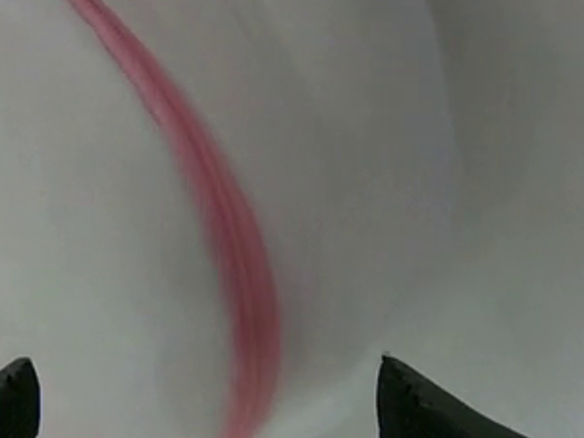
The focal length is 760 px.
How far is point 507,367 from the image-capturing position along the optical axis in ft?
0.680

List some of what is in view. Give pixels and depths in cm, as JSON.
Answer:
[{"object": "laundry bag", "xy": [122, 191], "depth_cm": 15.6}]

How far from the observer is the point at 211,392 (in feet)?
0.533

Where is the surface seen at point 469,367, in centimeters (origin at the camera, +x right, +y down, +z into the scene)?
(4.9, 4.1, 21.2)

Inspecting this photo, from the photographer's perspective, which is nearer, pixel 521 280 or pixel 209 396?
pixel 209 396

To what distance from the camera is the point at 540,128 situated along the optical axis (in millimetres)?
205

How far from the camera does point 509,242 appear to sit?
0.208 metres

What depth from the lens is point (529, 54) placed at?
0.677 feet

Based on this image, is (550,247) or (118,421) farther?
(550,247)

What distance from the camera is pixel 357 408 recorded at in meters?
0.226

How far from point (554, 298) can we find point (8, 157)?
0.142 m

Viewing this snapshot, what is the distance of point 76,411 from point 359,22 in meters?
0.115

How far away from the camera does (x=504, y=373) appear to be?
208mm

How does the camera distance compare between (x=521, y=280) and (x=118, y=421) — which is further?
(x=521, y=280)

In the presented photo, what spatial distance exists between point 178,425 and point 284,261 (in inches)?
1.76

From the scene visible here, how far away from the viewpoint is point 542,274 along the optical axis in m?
0.204

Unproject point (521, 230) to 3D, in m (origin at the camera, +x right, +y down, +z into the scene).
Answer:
(0.060, 0.003, 0.207)

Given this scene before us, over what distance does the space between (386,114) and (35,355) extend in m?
0.104
